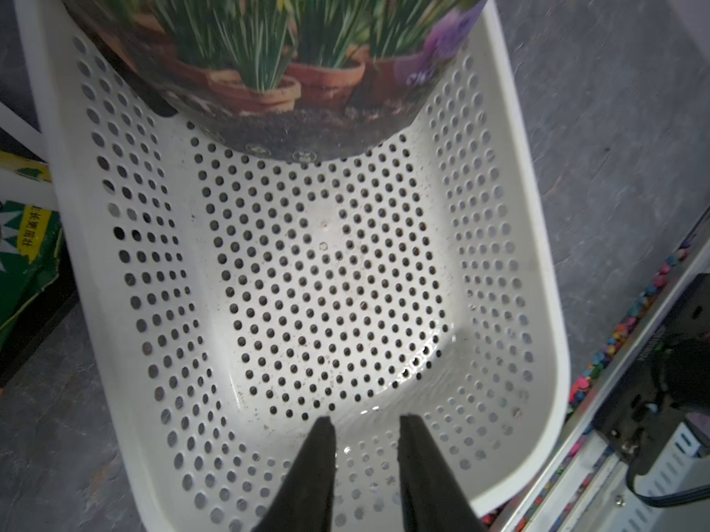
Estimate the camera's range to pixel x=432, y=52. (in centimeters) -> The camera sees pixel x=432, y=52 at a depth of 13.5 centimeters.
